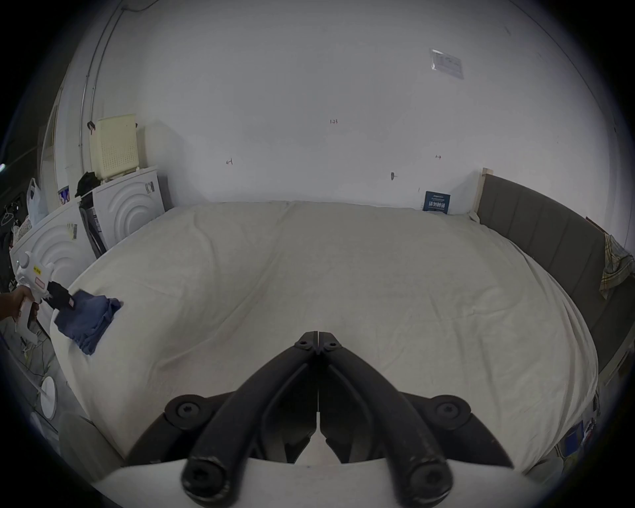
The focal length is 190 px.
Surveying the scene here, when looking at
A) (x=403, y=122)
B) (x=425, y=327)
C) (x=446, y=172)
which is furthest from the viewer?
(x=446, y=172)

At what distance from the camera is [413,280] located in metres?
0.429

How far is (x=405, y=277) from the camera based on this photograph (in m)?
0.441

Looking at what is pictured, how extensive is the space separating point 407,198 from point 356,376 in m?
1.133

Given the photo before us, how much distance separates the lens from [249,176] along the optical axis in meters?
1.043

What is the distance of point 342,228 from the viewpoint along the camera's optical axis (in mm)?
692

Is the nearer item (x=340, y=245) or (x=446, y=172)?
(x=340, y=245)

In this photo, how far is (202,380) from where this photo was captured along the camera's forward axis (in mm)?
219

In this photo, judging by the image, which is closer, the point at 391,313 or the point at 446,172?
the point at 391,313

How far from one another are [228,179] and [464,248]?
1.314 m

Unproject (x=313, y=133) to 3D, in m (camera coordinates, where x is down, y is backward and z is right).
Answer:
(-0.658, -0.885, -0.022)

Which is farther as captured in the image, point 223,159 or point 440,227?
point 223,159

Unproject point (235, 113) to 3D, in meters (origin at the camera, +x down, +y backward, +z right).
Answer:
(-0.842, -0.846, -0.490)

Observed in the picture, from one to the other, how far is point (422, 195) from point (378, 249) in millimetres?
690

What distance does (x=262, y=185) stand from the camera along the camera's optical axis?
1065 millimetres

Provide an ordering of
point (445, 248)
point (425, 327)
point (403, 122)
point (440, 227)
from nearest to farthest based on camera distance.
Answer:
point (425, 327) < point (445, 248) < point (440, 227) < point (403, 122)

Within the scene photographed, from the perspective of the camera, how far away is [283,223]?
2.394 feet

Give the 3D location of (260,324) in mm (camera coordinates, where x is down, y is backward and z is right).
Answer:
(130, -324, -107)

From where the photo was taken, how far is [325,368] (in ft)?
0.284

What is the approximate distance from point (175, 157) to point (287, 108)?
90.6 cm

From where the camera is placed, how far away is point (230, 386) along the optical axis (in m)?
0.219

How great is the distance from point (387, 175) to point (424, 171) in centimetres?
23.2

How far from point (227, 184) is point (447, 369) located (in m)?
1.347
